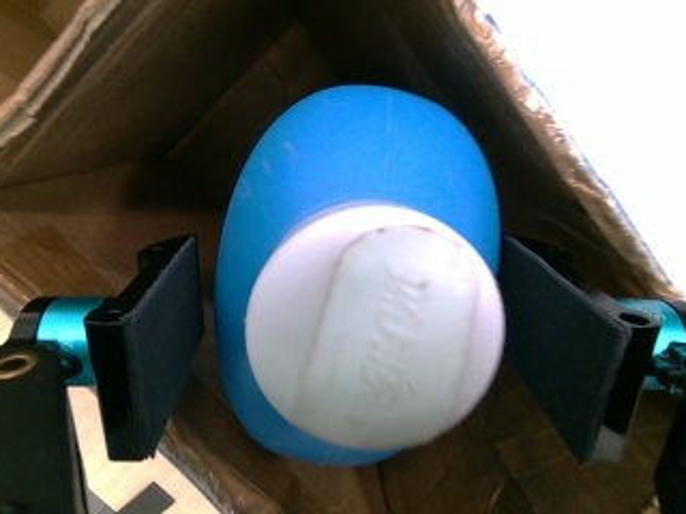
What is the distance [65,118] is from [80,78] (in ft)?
0.05

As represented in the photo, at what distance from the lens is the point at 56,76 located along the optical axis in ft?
0.24

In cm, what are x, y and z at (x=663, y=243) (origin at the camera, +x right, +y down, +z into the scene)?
(17.1, -0.7, 26.2)

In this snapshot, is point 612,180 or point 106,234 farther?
point 612,180

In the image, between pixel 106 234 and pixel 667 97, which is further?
pixel 667 97

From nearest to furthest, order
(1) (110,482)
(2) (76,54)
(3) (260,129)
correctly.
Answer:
(2) (76,54) < (3) (260,129) < (1) (110,482)

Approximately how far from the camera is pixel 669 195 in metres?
0.26

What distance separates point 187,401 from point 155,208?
3.94 inches

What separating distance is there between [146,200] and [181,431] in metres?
0.11

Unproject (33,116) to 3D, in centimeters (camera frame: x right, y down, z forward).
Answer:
(-5.5, -2.5, 7.8)

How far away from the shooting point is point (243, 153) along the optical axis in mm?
240

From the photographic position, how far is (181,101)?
170 mm

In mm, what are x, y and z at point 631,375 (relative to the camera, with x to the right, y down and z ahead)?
(42, 17, 70)

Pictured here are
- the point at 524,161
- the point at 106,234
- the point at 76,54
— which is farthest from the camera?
the point at 106,234

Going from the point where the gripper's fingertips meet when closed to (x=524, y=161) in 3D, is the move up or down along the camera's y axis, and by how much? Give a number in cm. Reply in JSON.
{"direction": "up", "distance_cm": 2.7}

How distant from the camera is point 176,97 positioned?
6.32 inches

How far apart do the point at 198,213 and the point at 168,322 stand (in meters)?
0.14

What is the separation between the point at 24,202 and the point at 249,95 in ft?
0.49

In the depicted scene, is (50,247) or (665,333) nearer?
(665,333)

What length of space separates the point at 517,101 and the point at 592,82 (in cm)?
19.6

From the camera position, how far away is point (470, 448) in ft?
0.52

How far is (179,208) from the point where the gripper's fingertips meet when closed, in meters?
0.11

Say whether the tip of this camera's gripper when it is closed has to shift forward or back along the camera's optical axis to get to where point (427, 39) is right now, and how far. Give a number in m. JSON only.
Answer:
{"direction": "back", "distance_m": 0.019}

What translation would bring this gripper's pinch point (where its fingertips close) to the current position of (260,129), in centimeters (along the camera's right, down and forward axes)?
(-4.3, -7.3, 12.4)

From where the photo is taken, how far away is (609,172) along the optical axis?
251 mm

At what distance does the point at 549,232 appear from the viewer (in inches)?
3.80

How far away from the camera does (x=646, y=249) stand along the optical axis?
86 millimetres
